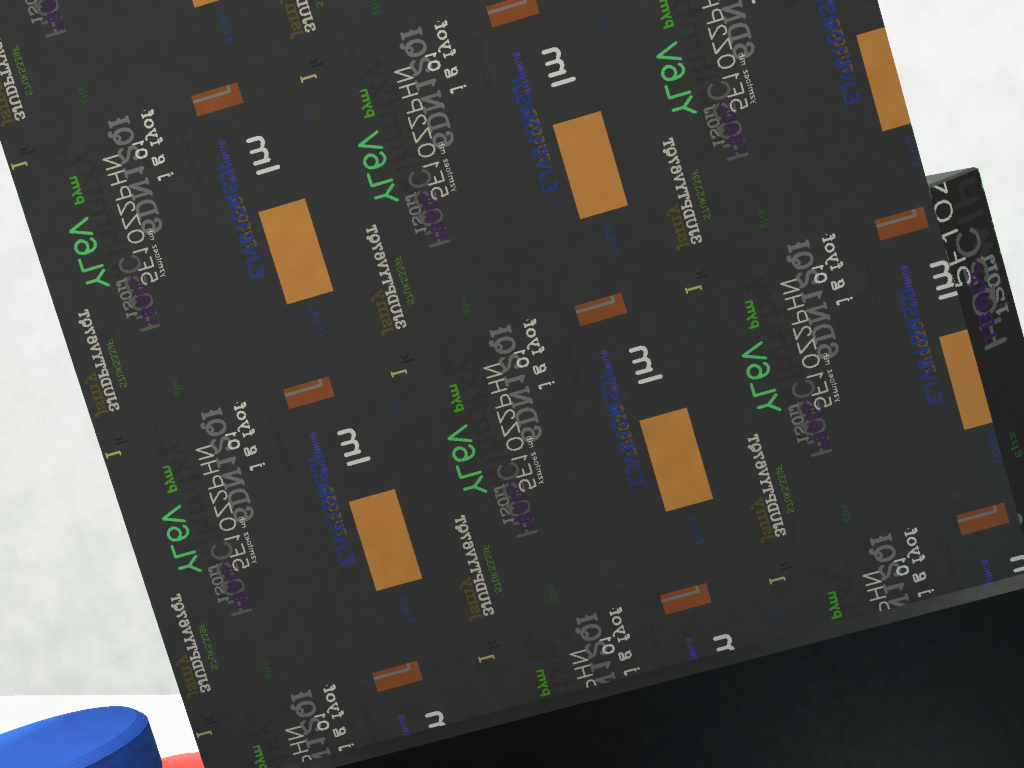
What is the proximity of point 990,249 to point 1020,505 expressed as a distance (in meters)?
0.071

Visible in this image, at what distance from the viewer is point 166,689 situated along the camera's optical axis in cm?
343.8

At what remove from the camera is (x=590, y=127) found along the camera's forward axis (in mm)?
518

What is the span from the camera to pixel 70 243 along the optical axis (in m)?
0.531

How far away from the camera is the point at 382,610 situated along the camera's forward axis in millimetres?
540

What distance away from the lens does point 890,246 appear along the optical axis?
20.38 inches

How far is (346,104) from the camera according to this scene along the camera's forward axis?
52.2 cm

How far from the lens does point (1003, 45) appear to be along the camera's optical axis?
333.5cm

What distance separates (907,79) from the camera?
333.9cm

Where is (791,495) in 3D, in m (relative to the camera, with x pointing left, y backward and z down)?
(-0.062, -0.528, 0.025)

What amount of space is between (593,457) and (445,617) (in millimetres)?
50

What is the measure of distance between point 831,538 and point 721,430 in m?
0.035

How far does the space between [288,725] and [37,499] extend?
292.2cm

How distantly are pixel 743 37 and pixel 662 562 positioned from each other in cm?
11.8

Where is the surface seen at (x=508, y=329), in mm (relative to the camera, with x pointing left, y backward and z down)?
(1, -527, -12)

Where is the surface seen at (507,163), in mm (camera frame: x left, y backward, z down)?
(1, -521, -49)

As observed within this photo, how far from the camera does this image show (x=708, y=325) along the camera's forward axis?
523 mm
